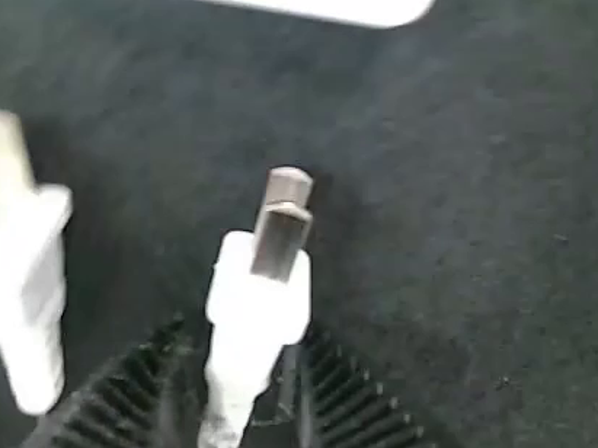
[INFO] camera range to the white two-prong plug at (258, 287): 0.098 m
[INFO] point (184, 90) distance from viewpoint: 0.106 m
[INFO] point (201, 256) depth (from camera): 0.117 m
